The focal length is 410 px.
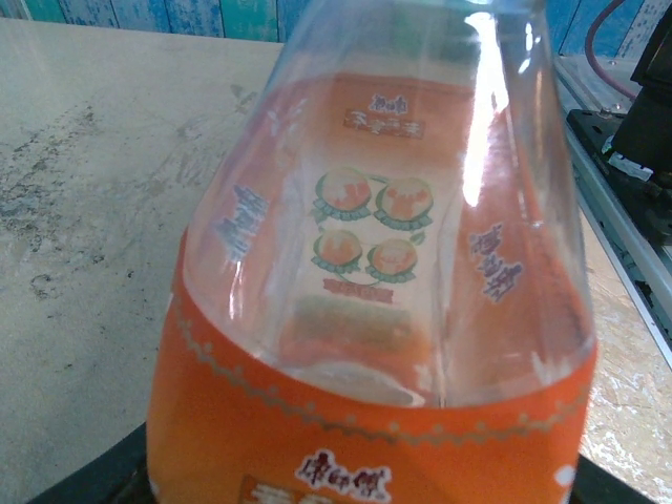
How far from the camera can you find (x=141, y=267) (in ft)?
0.81

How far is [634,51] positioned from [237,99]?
1.822 ft

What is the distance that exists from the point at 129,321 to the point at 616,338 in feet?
0.89

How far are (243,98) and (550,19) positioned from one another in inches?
17.39

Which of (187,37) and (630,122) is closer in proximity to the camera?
(630,122)

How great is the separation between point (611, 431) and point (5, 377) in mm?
289

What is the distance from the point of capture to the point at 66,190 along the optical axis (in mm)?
295

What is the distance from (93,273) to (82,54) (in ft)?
1.23

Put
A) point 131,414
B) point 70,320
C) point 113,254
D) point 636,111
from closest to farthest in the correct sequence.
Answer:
point 131,414 < point 70,320 < point 113,254 < point 636,111

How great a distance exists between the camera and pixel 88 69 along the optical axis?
44.7 cm

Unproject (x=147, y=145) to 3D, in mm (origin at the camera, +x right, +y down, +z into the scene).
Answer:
(-161, -91, 345)

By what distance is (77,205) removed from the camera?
11.21 inches

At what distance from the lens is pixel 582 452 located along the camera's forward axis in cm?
18.4

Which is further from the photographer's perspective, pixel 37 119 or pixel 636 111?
pixel 37 119

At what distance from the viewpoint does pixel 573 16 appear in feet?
1.80

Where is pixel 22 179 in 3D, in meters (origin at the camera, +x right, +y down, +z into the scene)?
(-0.234, -0.055, 0.301)

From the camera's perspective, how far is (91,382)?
0.635ft

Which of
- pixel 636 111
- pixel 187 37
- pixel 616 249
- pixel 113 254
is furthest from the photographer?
pixel 187 37

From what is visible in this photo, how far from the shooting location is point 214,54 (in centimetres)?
50.0

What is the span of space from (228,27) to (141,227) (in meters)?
0.45

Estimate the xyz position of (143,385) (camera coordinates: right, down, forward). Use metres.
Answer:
(-0.093, 0.064, 0.194)

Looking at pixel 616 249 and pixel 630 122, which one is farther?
pixel 630 122

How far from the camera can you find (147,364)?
0.20 m
